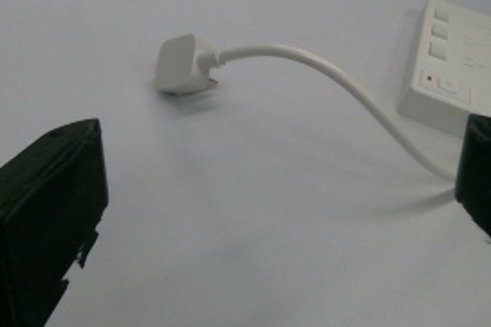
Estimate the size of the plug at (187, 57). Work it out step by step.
Real size ≈ 3.8 cm
Opposite edges: (187, 35), (187, 93)
Size in the image = 93 - 35 = 58 px
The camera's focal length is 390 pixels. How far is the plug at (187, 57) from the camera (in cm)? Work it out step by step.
Depth = focal length · real size / size in the image = 390 · 3.8 / 58 = 25.6 cm
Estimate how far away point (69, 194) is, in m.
0.075
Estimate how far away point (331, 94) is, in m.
0.304
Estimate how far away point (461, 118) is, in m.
0.278
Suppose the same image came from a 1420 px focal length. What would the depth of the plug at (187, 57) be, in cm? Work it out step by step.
Depth = focal length · real size / size in the image = 1420 · 3.8 / 58 = 93.0 cm
